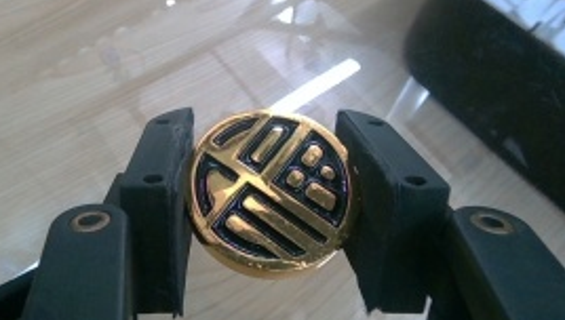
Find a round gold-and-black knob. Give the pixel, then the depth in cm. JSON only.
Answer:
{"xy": [270, 194], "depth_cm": 9.4}

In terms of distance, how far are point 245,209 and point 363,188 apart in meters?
0.023

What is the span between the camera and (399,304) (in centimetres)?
8.5

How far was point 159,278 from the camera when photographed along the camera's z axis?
0.256 ft

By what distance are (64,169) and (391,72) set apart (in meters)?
0.178

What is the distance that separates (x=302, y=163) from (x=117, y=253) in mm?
48

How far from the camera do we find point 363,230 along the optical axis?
9.2 cm

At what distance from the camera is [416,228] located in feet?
0.261

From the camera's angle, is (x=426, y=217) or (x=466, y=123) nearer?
(x=426, y=217)

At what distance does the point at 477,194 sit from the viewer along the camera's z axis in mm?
230

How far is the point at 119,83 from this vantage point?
231mm

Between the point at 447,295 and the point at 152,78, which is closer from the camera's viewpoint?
the point at 447,295

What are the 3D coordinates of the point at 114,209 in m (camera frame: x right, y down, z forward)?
(-0.027, 0.008, 0.071)

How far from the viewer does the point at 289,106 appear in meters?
0.239

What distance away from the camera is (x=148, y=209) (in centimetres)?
7.4

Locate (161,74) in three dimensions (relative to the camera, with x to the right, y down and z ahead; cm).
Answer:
(-6.5, -4.6, 23.8)

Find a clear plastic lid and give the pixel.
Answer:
[36, 78]

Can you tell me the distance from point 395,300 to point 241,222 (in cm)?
3.1
